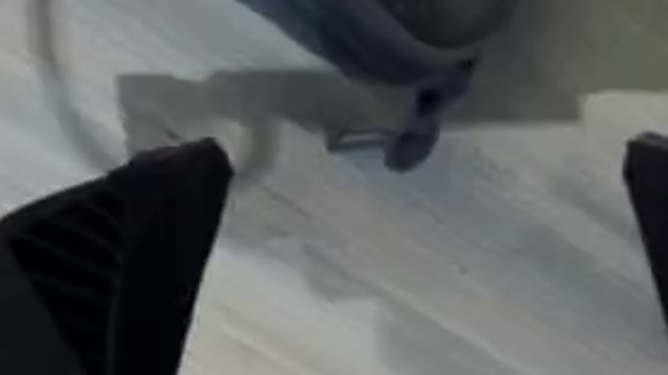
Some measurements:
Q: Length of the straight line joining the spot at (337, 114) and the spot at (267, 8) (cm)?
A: distance from the spot at (337, 114) to the spot at (267, 8) is roughly 10.2 cm
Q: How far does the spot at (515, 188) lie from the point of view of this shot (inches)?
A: Measured from the camera, the spot at (515, 188) is 9.4 in away.
